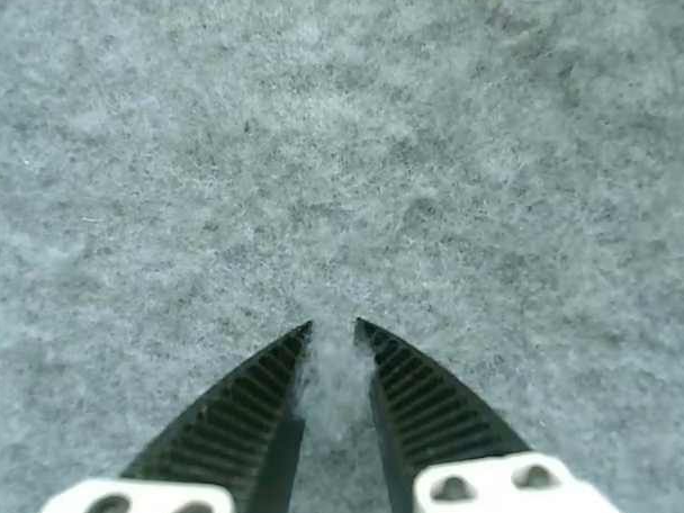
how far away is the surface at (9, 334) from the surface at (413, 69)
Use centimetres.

around 13.0 centimetres

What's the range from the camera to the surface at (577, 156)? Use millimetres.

around 136 millimetres

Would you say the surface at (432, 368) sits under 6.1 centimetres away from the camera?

no

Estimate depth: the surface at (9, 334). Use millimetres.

around 138 millimetres

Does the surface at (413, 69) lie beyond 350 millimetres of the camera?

no

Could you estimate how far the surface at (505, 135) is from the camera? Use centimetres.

around 13.7 centimetres

